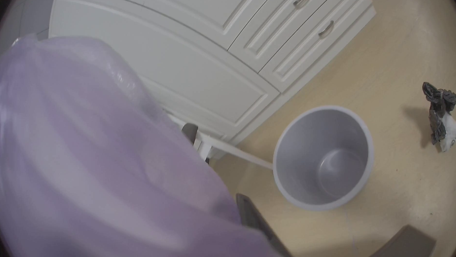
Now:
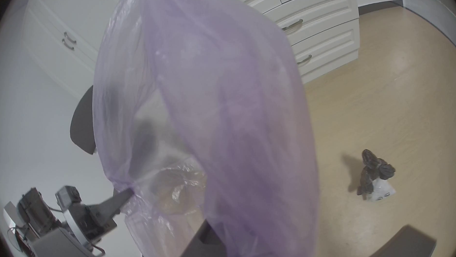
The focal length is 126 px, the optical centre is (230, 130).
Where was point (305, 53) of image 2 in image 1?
[325, 21]
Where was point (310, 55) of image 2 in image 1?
[331, 21]
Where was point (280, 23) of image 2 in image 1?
out of view
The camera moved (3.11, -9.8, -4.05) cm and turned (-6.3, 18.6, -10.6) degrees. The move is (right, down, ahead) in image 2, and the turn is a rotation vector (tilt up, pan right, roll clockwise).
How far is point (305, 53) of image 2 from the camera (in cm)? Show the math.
In image 1: (325, 21)
Lens distortion: too large to triangulate
Depth by eye ≈ 49.6 cm
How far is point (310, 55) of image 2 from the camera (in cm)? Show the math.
In image 1: (331, 21)
Lens distortion: too large to triangulate
Depth by eye ≈ 49.4 cm
